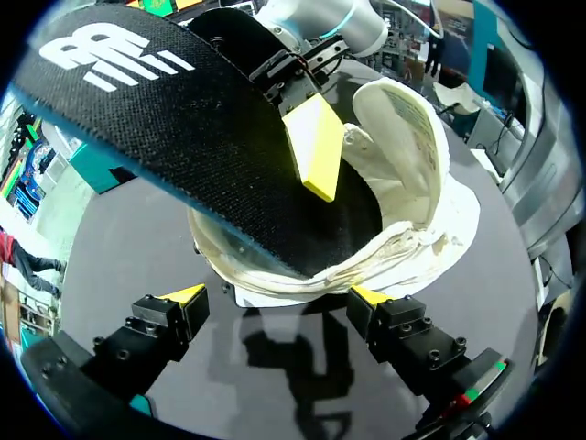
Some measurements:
Compared with pixel (314, 155), is pixel (282, 304) farther from the camera? Answer yes or no.

Yes.

Pixel (209, 277) is it farther from camera than pixel (374, 284)? Answer yes or no.

Yes.

At what distance from the camera does pixel (212, 376) appear (cm)?

Somewhere near 13.6 cm.

Is the distance from the camera to pixel (209, 224) smaller than the distance from the camera to pixel (389, 73)? Answer yes or no.

Yes.

what's the real distance pixel (212, 376) to pixel (282, 304)
Use cm.

About 10.9 cm.

Distance of pixel (209, 277) relative to pixel (209, 224) (cm)?

They're about 12.2 cm apart.

